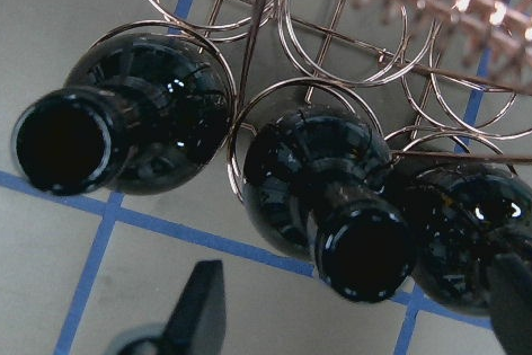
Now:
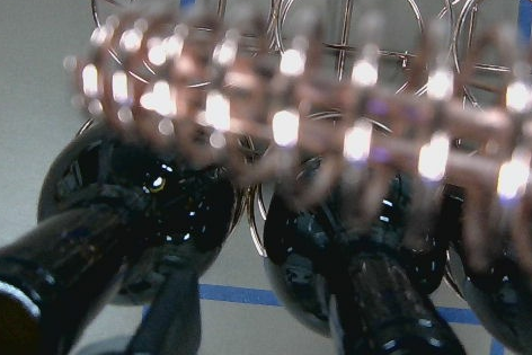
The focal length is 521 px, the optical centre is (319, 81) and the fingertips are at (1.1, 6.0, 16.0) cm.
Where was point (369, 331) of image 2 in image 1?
[339, 207]
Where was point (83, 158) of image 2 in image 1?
[105, 62]
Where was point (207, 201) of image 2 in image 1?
[207, 120]
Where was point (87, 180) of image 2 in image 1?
[109, 75]
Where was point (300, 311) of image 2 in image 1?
[266, 227]
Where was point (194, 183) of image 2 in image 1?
[200, 101]
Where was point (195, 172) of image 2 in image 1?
[204, 93]
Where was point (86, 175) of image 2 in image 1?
[107, 73]
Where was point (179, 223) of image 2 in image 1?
[182, 131]
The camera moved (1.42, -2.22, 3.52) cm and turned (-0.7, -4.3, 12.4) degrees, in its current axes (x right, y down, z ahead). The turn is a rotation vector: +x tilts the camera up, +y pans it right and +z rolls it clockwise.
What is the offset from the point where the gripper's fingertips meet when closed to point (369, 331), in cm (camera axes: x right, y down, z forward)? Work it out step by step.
In image 1: (339, 207)
Lens distortion: small
Without the rotation = (339, 207) rotated by (0.7, 4.3, -12.4) degrees = (404, 190)
Shift in y = 190 - 331 = -141 px
Pixels from centre = 190 - 81 = 109 px
Depth = (focal length × move down - pixels from centre × move ahead) / shift = (521 × (-2.22) - 109 × 3.52) / (-141) = (-1156.62 - 383.68) / (-141) = -1540.3 / (-141) = 10.9 cm
Right of the camera = (x - centre x) × depth / focal length = (369 - 319) × 10.9 / 521 = 1.0 cm
Down from the camera = (y - centre y) × depth / focal length = (331 - 81) × 10.9 / 521 = 5.2 cm
Offset = (right, down, depth) - fingertips = (1.0, 5.2, 10.9) - (1.1, 6.0, 16.0) = (-0.1, -0.8, -5.1) cm
Between the fingers? maybe
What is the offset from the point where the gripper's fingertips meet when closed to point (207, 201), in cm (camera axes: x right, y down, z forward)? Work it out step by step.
In image 1: (207, 120)
Lens distortion: small
Without the rotation = (207, 120) rotated by (0.7, 4.3, -12.4) degrees = (257, 132)
Shift in y = 132 - 201 = -69 px
Pixels from centre = 132 - 81 = 51 px
Depth = (focal length × move down - pixels from centre × move ahead) / shift = (521 × (-2.22) - 51 × 3.52) / (-69) = (-1156.62 - 179.52) / (-69) = -1336.14 / (-69) = 19.4 cm
Right of the camera = (x - centre x) × depth / focal length = (207 - 319) × 19.4 / 521 = -4.2 cm
Down from the camera = (y - centre y) × depth / focal length = (201 - 81) × 19.4 / 521 = 4.5 cm
Offset = (right, down, depth) - fingertips = (-4.2, 4.5, 19.4) - (1.1, 6.0, 16.0) = (-5.3, -1.5, 3.4) cm
Between the fingers? no
